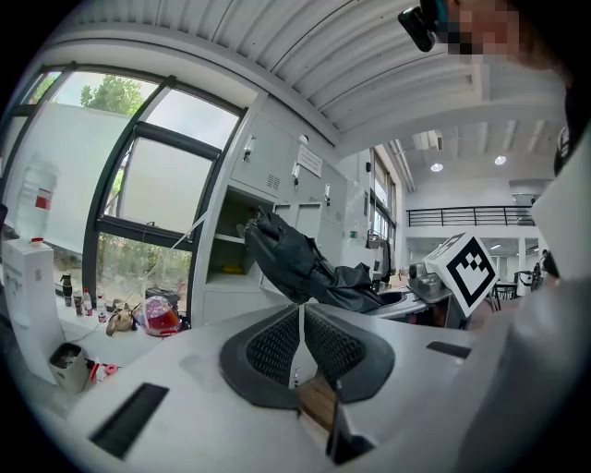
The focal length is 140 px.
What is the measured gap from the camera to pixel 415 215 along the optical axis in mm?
5106

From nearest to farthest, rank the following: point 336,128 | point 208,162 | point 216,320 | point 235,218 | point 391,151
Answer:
1. point 216,320
2. point 235,218
3. point 208,162
4. point 336,128
5. point 391,151

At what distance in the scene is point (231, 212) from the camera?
0.893 meters

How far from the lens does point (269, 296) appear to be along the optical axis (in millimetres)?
658

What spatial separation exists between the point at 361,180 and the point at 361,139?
931 millimetres

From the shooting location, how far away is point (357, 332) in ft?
0.206

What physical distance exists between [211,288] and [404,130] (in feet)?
7.217

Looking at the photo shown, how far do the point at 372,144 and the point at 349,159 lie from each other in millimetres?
609

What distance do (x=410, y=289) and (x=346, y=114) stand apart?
6.982ft

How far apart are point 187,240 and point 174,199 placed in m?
0.381

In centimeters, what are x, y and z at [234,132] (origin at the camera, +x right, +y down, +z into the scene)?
(-64.9, -106.3, 117.0)

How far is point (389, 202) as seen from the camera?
482.3 centimetres

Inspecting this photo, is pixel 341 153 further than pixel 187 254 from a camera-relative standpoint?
Yes

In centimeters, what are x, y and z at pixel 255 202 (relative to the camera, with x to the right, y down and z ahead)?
(-23.2, -18.3, 74.4)

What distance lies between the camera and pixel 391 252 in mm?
2485

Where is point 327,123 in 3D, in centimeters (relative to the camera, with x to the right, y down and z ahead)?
(41.0, -153.3, 157.5)

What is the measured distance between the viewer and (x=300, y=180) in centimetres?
80.0

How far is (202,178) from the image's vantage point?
41.70 inches

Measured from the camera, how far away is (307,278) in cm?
16.4

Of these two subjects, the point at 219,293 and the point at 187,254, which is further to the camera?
the point at 187,254

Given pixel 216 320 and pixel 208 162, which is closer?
pixel 216 320

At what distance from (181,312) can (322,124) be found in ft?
8.512

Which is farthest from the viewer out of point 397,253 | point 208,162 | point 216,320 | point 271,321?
point 397,253
